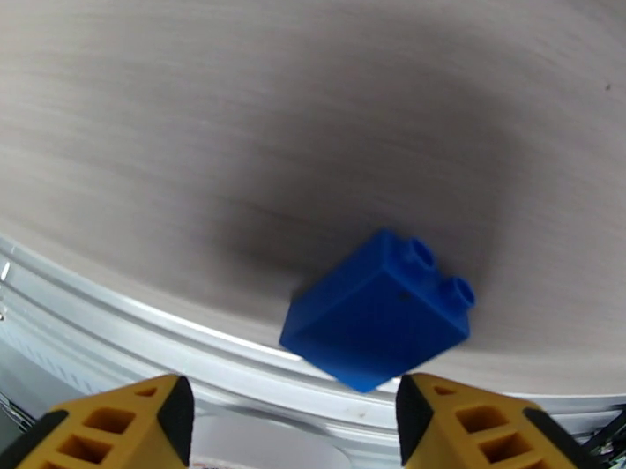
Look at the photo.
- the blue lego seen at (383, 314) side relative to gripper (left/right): right
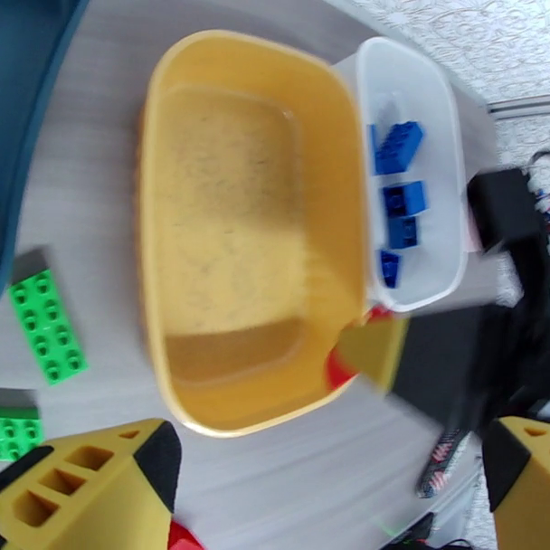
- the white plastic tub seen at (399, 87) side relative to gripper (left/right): right
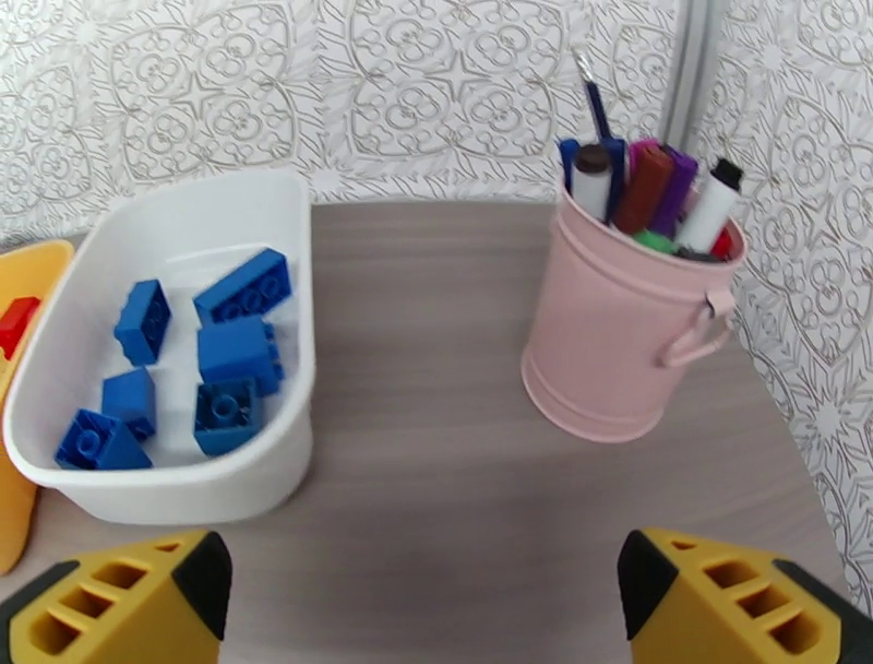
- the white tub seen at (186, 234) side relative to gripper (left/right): left
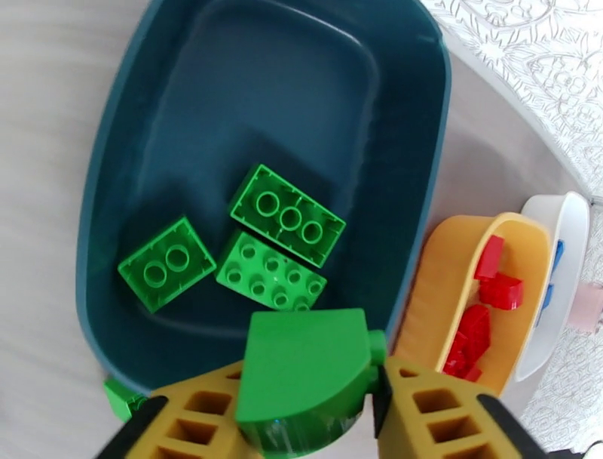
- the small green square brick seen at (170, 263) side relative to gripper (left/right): left
